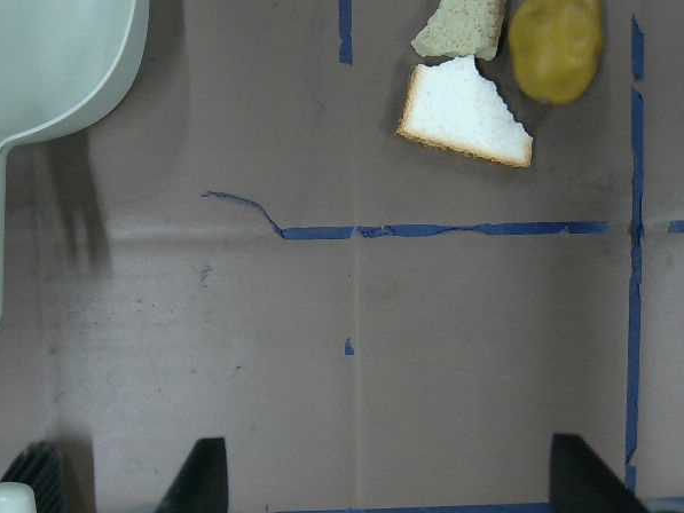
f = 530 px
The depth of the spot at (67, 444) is 0.44 m.
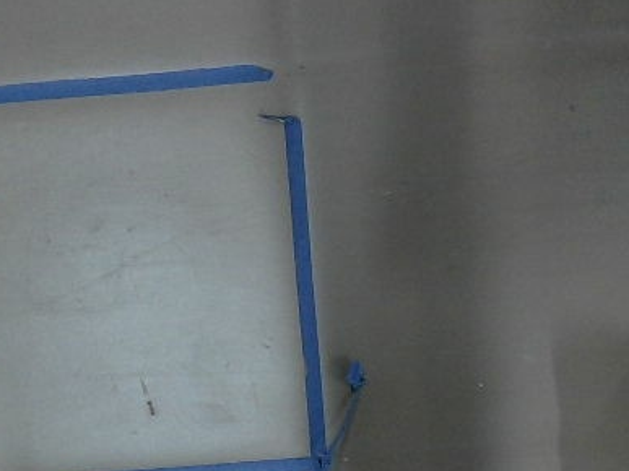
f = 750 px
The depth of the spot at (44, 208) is 0.45 m.
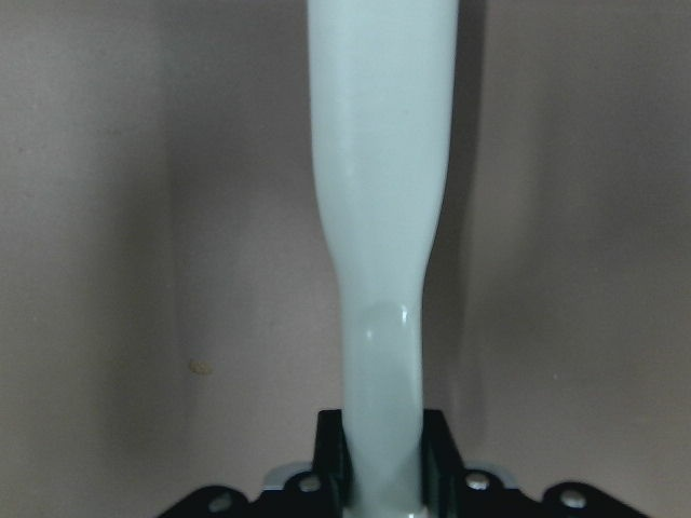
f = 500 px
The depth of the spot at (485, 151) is 0.19 m.
